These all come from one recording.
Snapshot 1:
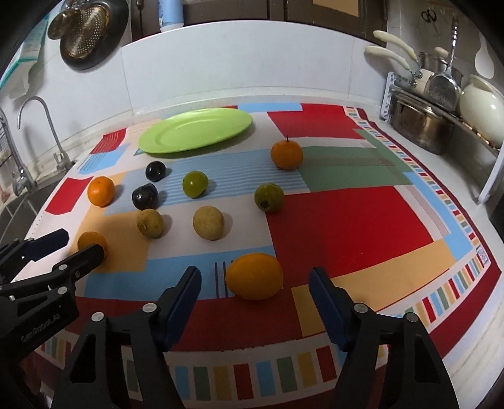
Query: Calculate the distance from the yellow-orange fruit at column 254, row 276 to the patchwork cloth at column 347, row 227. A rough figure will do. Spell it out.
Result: Eleven centimetres.
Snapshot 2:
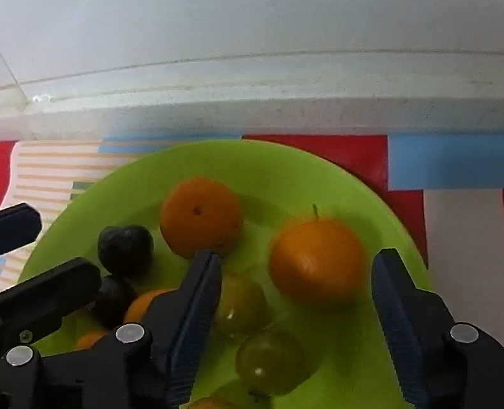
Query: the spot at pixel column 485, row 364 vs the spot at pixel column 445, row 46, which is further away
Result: The spot at pixel column 445, row 46.
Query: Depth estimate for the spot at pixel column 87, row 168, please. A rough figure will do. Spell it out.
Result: Twenty-six centimetres.
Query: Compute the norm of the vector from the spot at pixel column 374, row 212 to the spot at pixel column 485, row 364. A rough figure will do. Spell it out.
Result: Twelve centimetres.
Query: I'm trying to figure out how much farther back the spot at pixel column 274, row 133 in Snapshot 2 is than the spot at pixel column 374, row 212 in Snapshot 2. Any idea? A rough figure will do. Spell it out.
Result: Five centimetres.
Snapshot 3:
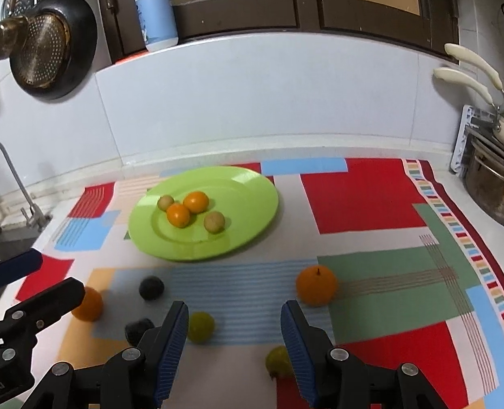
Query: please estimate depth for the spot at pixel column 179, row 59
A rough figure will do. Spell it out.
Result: Thirty-five centimetres.
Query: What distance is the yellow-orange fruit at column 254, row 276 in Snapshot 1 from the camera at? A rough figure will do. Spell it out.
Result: Eleven centimetres.
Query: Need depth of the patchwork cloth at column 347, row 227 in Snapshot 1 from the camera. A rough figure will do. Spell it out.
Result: Seventeen centimetres.
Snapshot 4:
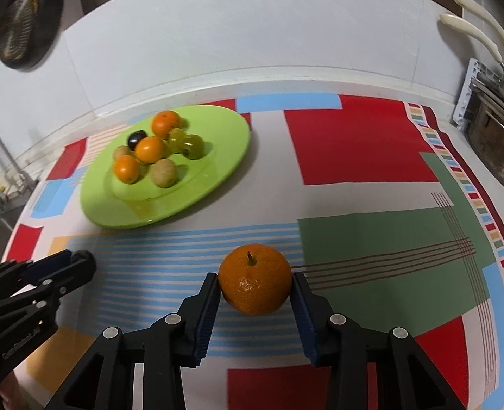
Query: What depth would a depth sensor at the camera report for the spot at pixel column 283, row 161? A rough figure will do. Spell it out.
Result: Twenty-two centimetres.
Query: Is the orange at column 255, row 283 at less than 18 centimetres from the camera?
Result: Yep.
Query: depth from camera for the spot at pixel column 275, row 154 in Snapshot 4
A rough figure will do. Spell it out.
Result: Twenty-three centimetres.
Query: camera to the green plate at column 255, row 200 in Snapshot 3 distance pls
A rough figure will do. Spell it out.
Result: Thirty-six centimetres.
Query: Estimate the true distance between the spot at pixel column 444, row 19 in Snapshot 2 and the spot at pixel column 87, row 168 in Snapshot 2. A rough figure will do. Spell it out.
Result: Twenty-four centimetres.
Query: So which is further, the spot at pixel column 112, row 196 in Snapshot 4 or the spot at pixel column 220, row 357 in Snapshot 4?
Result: The spot at pixel column 112, row 196 in Snapshot 4.
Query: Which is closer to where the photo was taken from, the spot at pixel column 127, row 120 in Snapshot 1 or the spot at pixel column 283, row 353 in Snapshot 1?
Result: The spot at pixel column 283, row 353 in Snapshot 1.
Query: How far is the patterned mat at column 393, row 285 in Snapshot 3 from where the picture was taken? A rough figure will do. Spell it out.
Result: Twenty-three centimetres.
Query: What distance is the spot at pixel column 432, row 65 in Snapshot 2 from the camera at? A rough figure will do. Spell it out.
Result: Eighteen centimetres.
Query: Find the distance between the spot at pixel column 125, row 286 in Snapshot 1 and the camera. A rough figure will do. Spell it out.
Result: Thirteen centimetres.
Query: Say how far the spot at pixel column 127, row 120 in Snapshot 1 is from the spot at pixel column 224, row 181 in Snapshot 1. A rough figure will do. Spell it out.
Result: Thirty-nine centimetres.
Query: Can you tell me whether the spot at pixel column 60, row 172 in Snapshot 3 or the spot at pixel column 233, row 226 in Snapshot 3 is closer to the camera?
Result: The spot at pixel column 233, row 226 in Snapshot 3.
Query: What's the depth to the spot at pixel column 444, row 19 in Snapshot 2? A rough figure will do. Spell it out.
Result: Sixteen centimetres.
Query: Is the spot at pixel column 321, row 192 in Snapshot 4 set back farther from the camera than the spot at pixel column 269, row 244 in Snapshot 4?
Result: Yep.
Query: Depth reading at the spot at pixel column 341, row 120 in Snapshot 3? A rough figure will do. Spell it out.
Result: Forty-two centimetres.
